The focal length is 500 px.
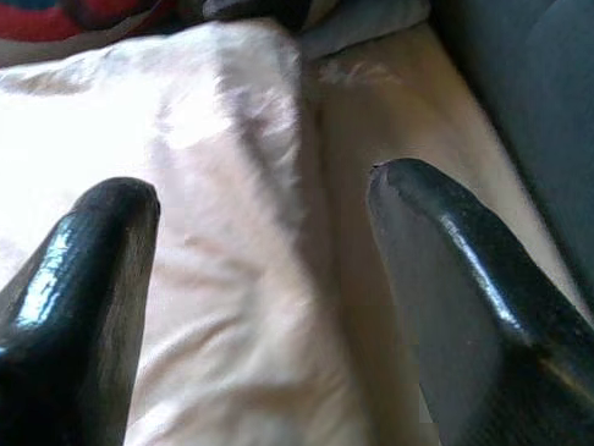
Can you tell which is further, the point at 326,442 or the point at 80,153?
the point at 80,153

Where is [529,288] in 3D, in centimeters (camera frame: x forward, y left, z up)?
(6.3, -2.9, -0.8)

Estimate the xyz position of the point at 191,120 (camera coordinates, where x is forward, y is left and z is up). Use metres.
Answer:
(0.363, 0.080, 0.078)

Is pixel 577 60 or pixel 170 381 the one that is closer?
pixel 170 381

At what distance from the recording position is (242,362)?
238 mm

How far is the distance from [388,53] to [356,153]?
182mm

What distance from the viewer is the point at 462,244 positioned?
2.70 inches

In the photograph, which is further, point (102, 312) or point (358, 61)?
point (358, 61)

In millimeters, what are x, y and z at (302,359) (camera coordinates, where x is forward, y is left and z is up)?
(237, -2, -65)

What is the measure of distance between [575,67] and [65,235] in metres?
0.380

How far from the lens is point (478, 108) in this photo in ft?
1.737

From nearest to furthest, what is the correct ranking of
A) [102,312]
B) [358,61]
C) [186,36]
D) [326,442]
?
1. [102,312]
2. [326,442]
3. [186,36]
4. [358,61]

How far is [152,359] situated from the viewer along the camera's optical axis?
24.5cm

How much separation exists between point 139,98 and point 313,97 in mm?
164

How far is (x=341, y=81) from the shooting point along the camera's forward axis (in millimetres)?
568

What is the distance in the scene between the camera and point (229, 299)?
0.263 meters

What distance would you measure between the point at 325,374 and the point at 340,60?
0.446m

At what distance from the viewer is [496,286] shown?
0.063 metres

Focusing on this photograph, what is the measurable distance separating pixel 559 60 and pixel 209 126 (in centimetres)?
26.2

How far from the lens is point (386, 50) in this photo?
605mm

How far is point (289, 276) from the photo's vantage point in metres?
0.263

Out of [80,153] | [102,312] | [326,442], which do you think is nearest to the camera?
[102,312]

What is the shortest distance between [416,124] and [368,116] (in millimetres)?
51
